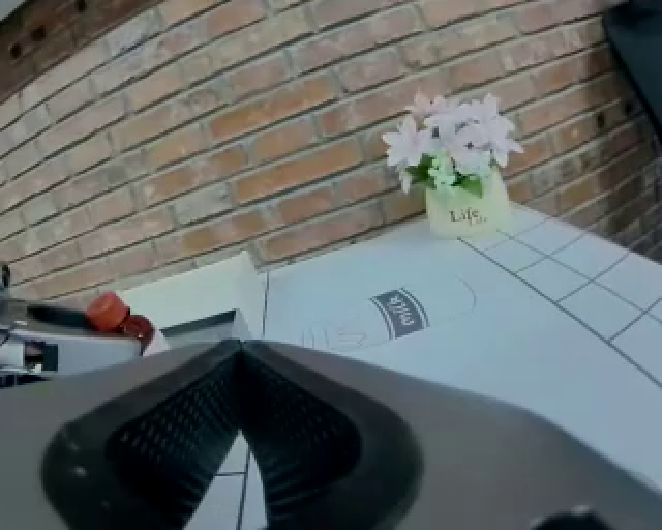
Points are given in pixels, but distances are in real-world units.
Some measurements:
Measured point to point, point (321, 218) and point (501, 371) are 14.9 in apart.
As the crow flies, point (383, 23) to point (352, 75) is 4.2 in.
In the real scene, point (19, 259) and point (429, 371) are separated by 33.5 in, point to point.
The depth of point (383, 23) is 17.3 in.
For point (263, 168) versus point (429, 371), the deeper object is point (263, 168).
